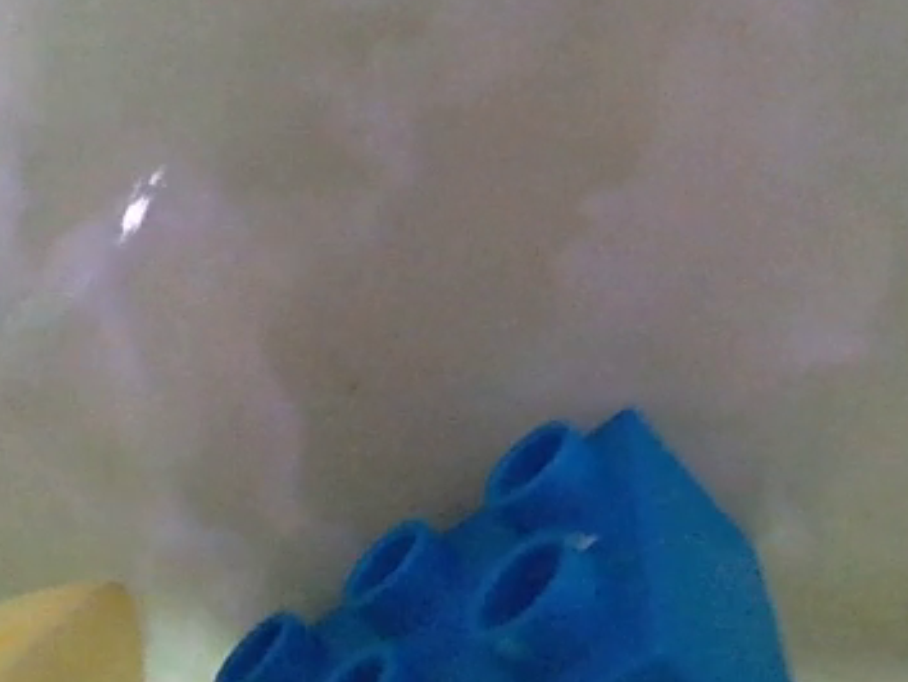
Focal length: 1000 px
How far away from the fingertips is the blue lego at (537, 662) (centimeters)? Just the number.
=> 2.8
